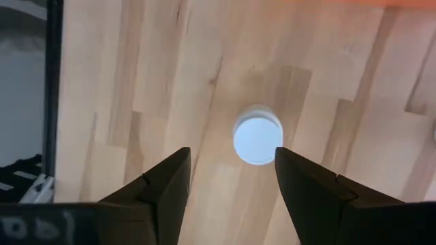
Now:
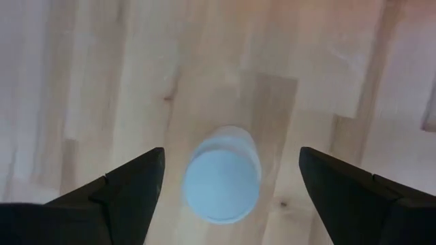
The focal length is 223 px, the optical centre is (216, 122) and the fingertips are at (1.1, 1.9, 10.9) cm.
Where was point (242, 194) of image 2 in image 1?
[273, 146]
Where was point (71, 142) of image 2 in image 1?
[136, 113]
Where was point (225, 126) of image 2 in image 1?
[254, 104]
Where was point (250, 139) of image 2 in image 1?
[274, 114]
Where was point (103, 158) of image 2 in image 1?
[162, 127]
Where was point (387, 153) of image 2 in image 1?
[377, 128]
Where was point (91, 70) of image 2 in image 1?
[154, 58]
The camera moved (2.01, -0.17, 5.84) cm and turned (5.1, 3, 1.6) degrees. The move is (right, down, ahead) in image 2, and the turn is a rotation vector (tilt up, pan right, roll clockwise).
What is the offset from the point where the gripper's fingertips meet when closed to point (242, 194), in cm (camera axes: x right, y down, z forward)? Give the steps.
Same point in image 1: (273, 146)
Lens distortion: small
With the camera's turn undone = (273, 146) rotated by (-5.1, -3, -1.6) degrees = (262, 164)
Disparity in y = 164 - 194 = -30 px
Pixels from centre = 164 - 122 = 42 px
Depth = (focal length * move down - pixels from centre * move ahead) / disparity = (223 * (-0.17) - 42 * 5.84) / (-30) = (-37.91 - 245.28) / (-30) = -283.19 / (-30) = 9.4 cm
Right of the camera = (x - centre x) * depth / focal length = (242 - 216) * 9.4 / 223 = 1.1 cm
Down from the camera = (y - centre y) * depth / focal length = (194 - 122) * 9.4 / 223 = 3.0 cm
Offset = (right, down, depth) - fingertips = (1.1, 3.0, 9.4) - (1.1, 1.9, 10.9) = (0.0, 1.1, -1.5) cm
Between the fingers? yes
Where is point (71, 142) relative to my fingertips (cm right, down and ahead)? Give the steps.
Same point in image 1: (136, 113)
Lens distortion: small
With the camera's turn undone = (136, 113) rotated by (-5.1, -3, -1.6) degrees = (123, 135)
Disparity in x = 123 - 71 = 52 px
Pixels from centre = 123 - 216 = -93 px
Depth = (focal length * move right - pixels from centre * move ahead) / disparity = (223 * 2.01 - (-93) * 5.84) / 52 = (448.23 - (-543.12)) / 52 = 991.35 / 52 = 19.1 cm
Right of the camera ≈ -12.6 cm
Down from the camera ≈ 1.7 cm
Offset = (right, down, depth) - fingertips = (-12.6, 1.7, 19.1) - (1.1, 1.9, 10.9) = (-13.7, -0.2, 8.2) cm
Between the fingers? no
